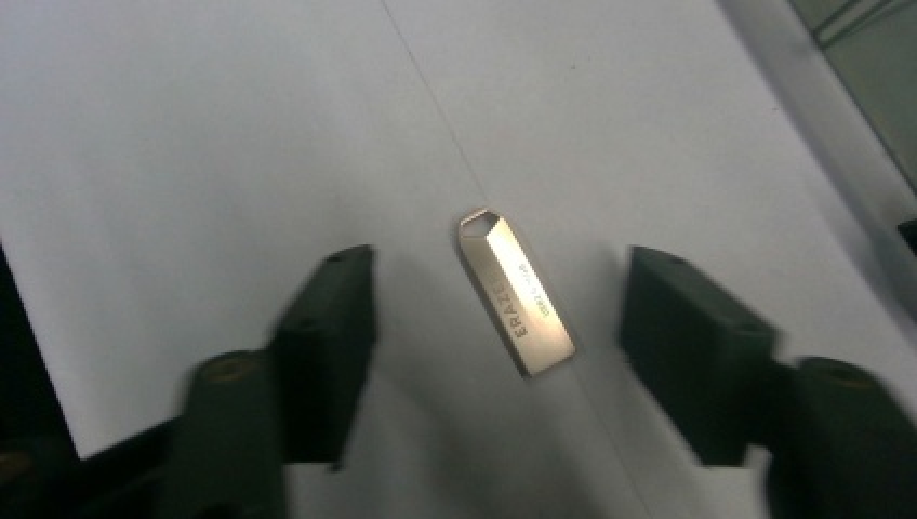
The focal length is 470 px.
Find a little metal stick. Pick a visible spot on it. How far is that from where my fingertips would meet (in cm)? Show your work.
Where the fingertips would meet: pixel (494, 286), depth ≈ 11.2 cm
Little metal stick: pixel (515, 295), depth ≈ 10.7 cm
Forward = object depth − fingertip depth = 10.7 − 11.2 = -0.5 cm
Right of the fingertips ≈ 0.4 cm
Down from the fingertips ≈ 0.2 cm
Straight-line distance = √(forward² + right² + down²) = √((-0.5)² + 0.4² + 0.2²) = 0.7 cm
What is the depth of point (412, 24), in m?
0.117
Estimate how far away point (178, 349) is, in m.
0.109
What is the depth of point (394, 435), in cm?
10.6
